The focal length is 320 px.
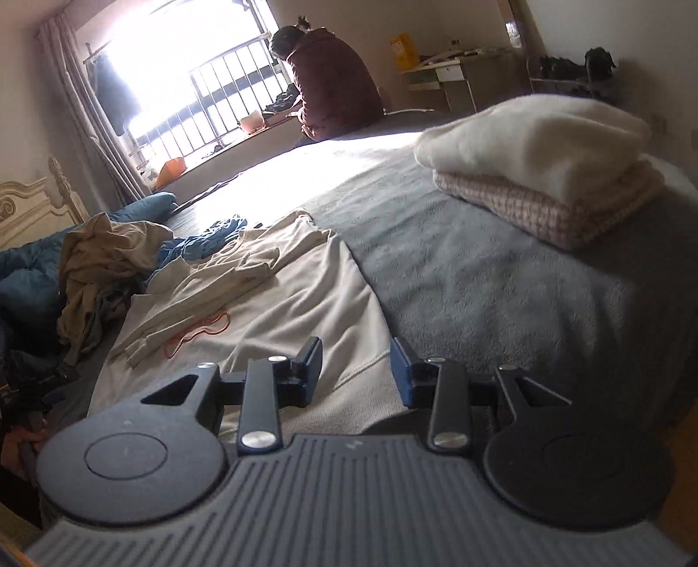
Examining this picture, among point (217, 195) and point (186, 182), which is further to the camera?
point (186, 182)

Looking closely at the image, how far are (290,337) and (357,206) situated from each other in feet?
1.128

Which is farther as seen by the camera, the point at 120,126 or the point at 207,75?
the point at 207,75

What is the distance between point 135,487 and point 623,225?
1.449 feet

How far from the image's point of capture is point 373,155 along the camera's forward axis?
2.875 feet

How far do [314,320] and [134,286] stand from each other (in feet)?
2.127

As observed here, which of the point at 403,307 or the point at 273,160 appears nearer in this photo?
the point at 403,307

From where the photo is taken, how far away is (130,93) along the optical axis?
1975 mm

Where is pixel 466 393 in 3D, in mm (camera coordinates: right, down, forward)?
(28, 31, 75)

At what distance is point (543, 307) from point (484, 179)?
19.4 cm

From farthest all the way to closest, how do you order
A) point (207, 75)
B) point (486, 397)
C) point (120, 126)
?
1. point (207, 75)
2. point (120, 126)
3. point (486, 397)

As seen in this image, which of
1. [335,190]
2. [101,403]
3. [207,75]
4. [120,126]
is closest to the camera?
[101,403]

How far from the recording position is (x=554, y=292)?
270 mm

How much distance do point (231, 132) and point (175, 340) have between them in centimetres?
288.4

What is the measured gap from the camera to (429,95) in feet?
6.605

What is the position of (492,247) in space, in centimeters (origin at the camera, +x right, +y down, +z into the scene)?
(15.9, -2.7, 35.3)

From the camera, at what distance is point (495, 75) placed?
5.108 ft

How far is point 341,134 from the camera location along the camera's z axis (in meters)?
1.455

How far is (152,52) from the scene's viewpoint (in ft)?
6.752

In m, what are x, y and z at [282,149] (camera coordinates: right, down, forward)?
(-0.545, -0.919, 2.321)

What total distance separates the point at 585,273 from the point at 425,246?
0.672ft

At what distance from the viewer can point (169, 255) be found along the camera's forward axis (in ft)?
2.396

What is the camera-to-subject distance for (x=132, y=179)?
1.985 metres
